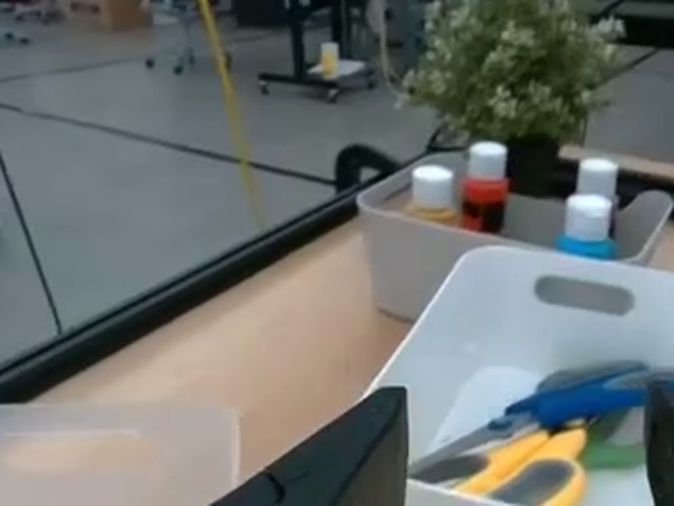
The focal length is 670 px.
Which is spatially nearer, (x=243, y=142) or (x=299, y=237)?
(x=299, y=237)

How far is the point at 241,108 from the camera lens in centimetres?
441.6

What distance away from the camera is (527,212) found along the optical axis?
516 millimetres

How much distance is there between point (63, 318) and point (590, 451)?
2.076 metres

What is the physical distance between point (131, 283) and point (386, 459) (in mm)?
2378

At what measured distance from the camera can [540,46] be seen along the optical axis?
1.705ft

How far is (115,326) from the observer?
45.9 cm

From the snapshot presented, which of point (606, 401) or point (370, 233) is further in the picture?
point (370, 233)

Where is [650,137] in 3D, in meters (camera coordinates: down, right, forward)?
(-0.587, 1.571, 3.198)

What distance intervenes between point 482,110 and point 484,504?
0.391 metres

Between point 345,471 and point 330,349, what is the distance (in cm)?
37.5

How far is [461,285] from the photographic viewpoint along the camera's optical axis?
1.178 feet

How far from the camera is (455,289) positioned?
1.159 feet

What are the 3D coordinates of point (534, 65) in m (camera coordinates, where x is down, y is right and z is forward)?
(-0.150, 0.157, 0.525)

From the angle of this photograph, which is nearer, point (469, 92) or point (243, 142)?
point (469, 92)

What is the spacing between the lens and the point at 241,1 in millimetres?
5563

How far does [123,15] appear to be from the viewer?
5778mm

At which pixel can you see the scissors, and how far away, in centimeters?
[563,442], 28.1 centimeters
